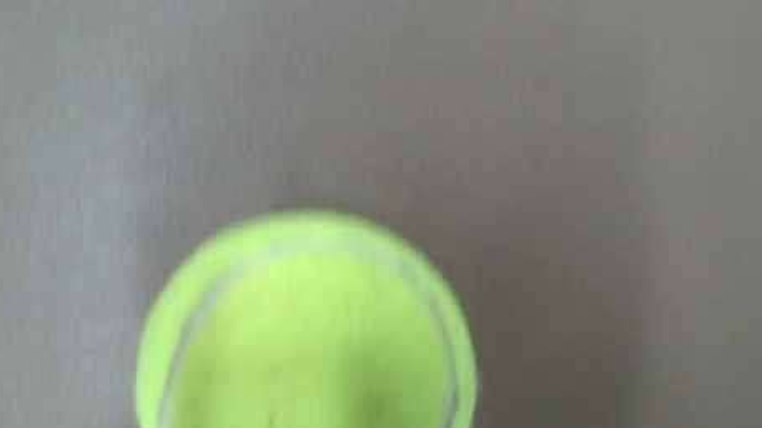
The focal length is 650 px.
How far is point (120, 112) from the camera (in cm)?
13.2
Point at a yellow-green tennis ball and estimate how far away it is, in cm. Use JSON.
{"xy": [306, 378], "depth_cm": 11.0}
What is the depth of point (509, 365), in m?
0.144
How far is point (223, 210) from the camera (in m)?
0.135
